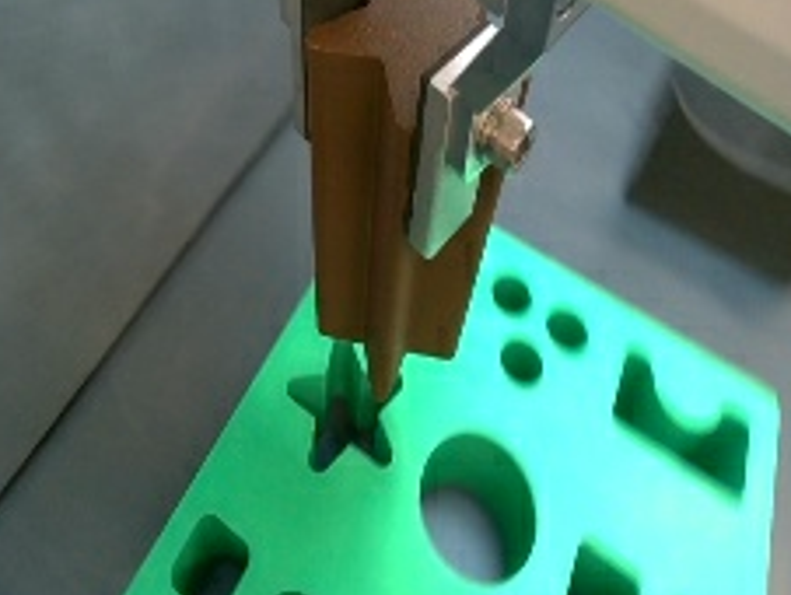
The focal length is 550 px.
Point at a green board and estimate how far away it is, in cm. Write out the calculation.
Position in the image: (621, 474)
Endpoints: (201, 474), (771, 474)
Size in the image = 771 - 201 = 570 px
True size: about 26.6 cm
Depth = focal length * true size / size in the image = 550 * 26.6 / 570 = 25.7 cm
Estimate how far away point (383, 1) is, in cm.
14.3
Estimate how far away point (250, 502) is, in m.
0.241
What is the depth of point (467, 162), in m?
0.115
